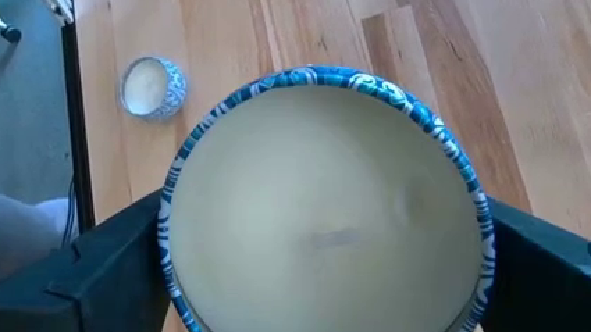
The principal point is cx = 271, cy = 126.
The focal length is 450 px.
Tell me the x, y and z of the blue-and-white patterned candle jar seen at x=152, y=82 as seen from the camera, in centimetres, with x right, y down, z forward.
(-12.5, -4.3, 44.2)
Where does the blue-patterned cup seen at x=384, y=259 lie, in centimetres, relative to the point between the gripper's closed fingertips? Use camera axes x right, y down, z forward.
(1.0, 0.7, -2.1)
